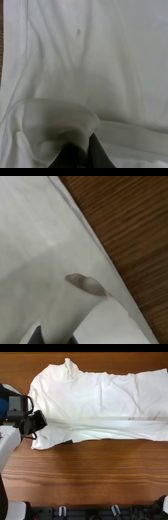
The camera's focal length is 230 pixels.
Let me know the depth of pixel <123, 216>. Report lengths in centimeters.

14.3 cm

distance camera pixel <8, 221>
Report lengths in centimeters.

14.8 cm

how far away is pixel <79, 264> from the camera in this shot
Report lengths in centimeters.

14.9 cm

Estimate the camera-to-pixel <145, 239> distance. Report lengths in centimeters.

14.4 cm

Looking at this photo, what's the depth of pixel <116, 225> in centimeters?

14.4 cm

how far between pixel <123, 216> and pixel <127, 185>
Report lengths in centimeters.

1.8 cm

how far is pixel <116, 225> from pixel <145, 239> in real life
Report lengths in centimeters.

1.9 cm

